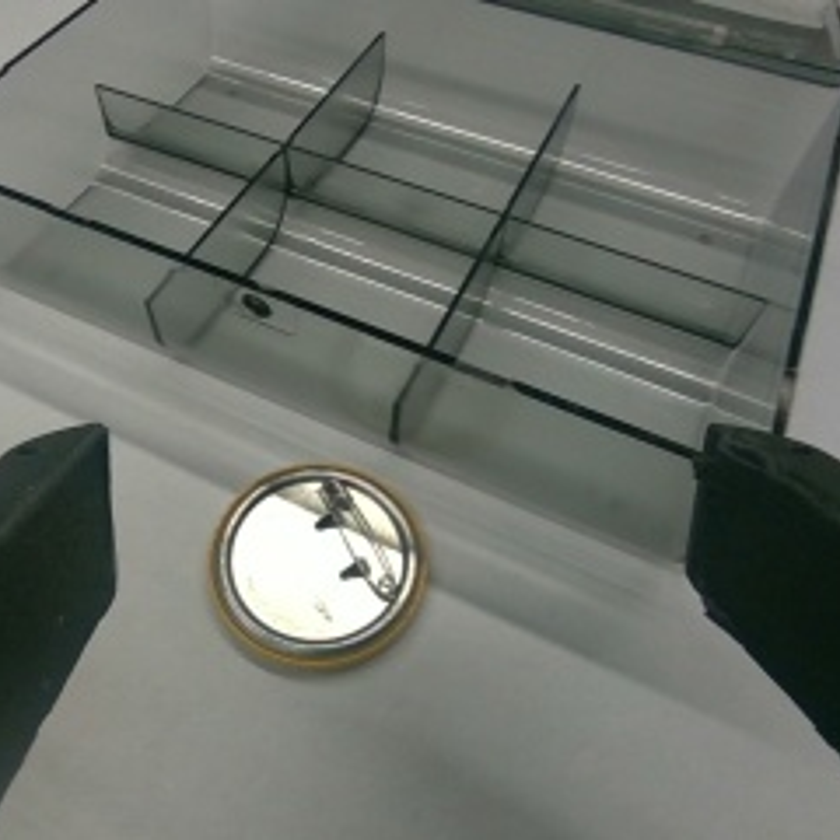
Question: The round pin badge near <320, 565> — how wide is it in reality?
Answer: 43 millimetres

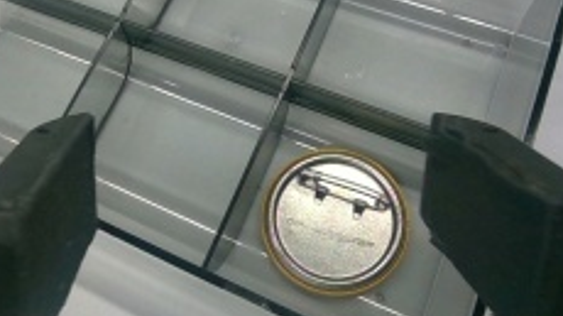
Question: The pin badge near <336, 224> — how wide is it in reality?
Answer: 41 millimetres

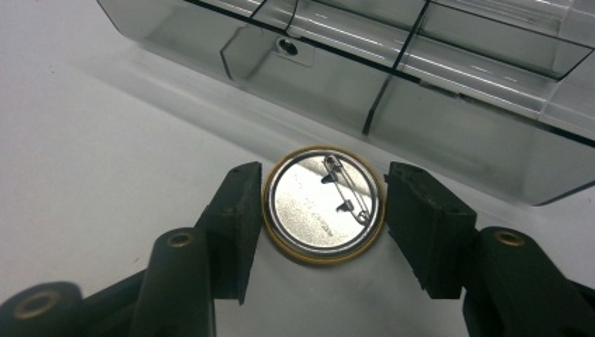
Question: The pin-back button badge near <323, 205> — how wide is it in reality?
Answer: 38 millimetres

